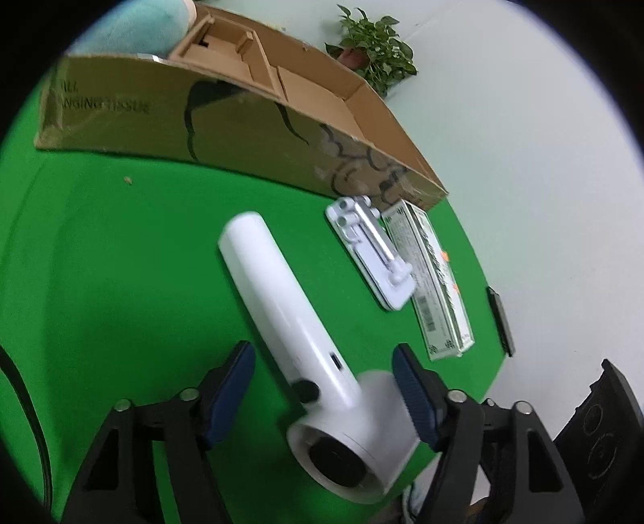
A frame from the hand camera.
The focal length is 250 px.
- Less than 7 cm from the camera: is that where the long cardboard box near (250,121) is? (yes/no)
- No.
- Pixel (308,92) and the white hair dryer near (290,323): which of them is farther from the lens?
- Pixel (308,92).
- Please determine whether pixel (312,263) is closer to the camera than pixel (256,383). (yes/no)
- No.
